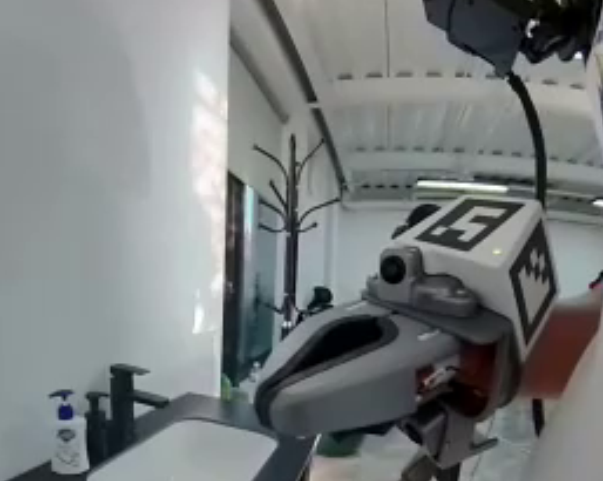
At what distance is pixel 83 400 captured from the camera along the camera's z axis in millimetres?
618

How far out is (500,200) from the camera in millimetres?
226

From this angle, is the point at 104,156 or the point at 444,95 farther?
the point at 444,95

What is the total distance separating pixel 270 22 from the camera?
2116 millimetres

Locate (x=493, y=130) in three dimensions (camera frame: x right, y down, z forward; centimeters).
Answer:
(195.9, -118.0, 367.3)

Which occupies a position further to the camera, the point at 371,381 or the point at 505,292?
the point at 505,292

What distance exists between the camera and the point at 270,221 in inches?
108.51

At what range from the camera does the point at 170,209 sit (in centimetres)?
103.4

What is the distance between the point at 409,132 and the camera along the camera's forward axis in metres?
3.952

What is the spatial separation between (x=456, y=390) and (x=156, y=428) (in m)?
0.824

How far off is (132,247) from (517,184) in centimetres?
487.5

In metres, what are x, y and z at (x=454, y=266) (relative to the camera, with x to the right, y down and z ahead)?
(0.086, 0.012, 0.204)

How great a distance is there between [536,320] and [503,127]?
4.102 m

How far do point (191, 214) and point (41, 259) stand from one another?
0.621m

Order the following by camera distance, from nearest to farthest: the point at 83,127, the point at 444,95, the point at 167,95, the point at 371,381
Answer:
the point at 371,381 → the point at 83,127 → the point at 167,95 → the point at 444,95

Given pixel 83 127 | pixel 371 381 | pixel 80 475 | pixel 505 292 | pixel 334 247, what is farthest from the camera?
pixel 334 247

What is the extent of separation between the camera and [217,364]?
4.249ft

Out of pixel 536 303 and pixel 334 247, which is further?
pixel 334 247

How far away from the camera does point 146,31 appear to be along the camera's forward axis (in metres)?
0.949

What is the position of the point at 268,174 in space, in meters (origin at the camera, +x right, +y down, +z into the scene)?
(-0.229, -0.480, 2.654)

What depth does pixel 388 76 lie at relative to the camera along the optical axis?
9.699 ft

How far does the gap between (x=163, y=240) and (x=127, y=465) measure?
633 mm

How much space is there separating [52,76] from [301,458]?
979 mm
